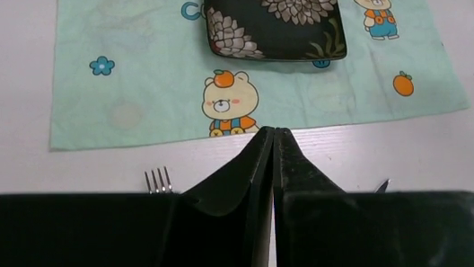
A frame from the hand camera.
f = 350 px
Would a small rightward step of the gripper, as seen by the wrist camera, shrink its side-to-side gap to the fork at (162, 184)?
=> no
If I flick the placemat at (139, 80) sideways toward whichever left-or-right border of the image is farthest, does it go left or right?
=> right
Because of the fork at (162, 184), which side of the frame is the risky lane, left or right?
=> left
